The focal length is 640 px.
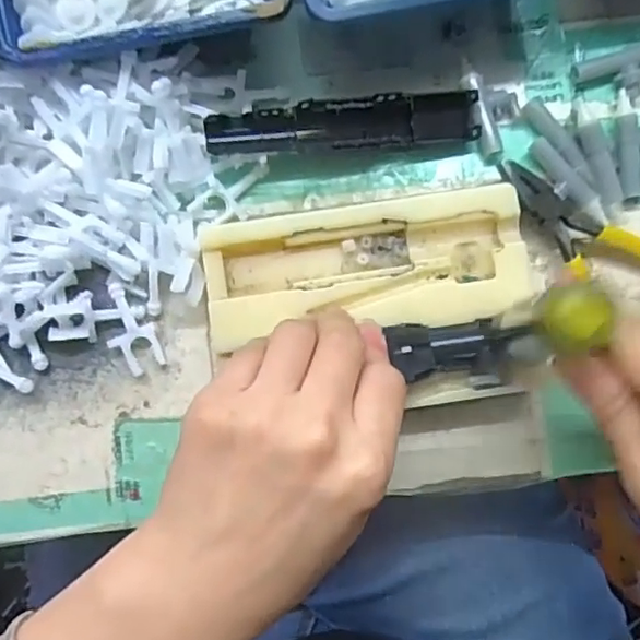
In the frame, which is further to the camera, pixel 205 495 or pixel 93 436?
pixel 93 436

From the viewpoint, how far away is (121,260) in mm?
277

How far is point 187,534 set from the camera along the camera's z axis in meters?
0.200

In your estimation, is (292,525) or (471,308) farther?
(471,308)

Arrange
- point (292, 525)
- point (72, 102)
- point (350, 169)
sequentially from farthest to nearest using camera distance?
point (350, 169)
point (72, 102)
point (292, 525)

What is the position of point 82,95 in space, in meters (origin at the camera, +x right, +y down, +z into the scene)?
(-0.099, -0.093, 0.266)

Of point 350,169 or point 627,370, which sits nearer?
point 627,370

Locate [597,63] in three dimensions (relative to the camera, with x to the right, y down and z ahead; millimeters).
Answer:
(129, -119, 297)

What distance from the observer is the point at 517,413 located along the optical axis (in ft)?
0.947

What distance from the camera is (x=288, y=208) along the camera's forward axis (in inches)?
11.55

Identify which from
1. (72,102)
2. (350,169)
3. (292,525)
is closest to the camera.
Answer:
(292,525)

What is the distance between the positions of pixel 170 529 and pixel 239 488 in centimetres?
2.7

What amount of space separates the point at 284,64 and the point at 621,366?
0.200 m

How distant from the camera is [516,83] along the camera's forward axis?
30.1 cm

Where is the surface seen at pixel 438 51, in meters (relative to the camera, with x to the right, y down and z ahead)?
(0.056, -0.126, 0.302)

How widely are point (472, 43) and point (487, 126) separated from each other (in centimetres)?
4.5

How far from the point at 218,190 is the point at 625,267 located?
188mm

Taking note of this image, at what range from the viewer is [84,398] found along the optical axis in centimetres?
28.8

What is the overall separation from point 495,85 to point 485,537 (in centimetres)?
22.2

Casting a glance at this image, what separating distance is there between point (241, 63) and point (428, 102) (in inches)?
3.54

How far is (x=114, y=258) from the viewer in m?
0.276

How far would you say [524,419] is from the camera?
288 mm

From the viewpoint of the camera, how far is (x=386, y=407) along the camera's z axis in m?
0.215
